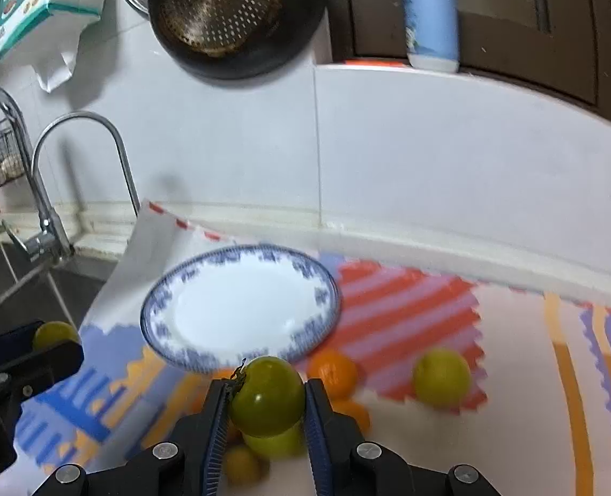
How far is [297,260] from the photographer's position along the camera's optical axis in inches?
16.43

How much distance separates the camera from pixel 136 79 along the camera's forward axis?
0.40m

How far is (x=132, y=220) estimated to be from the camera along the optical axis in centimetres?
52.4

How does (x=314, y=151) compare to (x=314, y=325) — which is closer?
(x=314, y=325)

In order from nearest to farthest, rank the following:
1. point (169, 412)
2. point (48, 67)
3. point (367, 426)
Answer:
point (367, 426) → point (169, 412) → point (48, 67)

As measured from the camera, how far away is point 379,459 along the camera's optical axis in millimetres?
64

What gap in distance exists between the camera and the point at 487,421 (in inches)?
8.60

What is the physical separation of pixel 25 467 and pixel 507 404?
432mm

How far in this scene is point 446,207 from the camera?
365 mm

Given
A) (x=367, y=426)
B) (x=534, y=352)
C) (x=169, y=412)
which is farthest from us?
(x=534, y=352)

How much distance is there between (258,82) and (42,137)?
0.27 metres

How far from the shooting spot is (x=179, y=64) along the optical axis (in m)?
0.37

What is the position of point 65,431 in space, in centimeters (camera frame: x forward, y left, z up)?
(19.9, 20.9, -15.6)

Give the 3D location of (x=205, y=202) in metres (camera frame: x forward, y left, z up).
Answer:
(0.475, 0.146, 0.070)

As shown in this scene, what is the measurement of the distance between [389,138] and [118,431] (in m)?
0.40

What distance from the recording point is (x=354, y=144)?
368 millimetres

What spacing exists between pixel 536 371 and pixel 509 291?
0.386 ft

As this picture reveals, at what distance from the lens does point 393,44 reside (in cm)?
34.8

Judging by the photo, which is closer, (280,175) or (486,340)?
(486,340)

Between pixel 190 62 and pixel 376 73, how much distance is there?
216 millimetres

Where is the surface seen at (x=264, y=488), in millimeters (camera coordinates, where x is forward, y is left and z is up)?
(180, 24, -162)

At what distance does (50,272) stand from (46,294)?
77mm

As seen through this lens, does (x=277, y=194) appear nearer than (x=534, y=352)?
No
